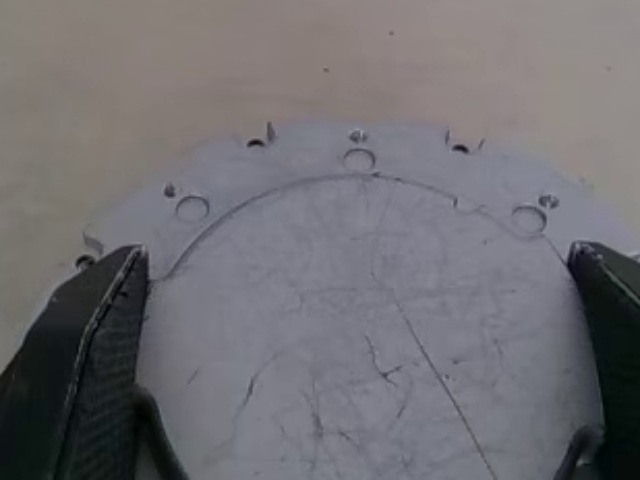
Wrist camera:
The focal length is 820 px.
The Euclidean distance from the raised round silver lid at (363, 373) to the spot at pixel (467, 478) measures 16 millimetres.
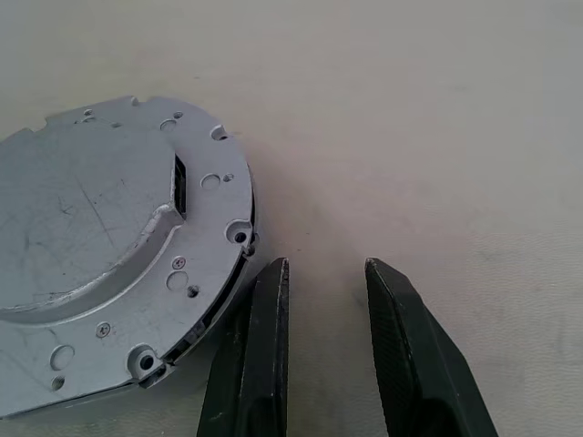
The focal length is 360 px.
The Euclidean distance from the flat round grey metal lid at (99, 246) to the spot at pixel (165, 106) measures 45 millimetres.
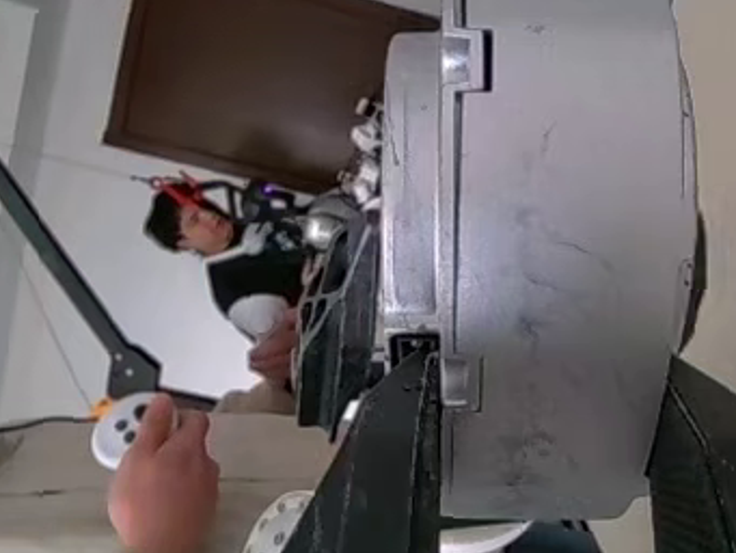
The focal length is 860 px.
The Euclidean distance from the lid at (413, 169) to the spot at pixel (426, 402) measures 27 millimetres.
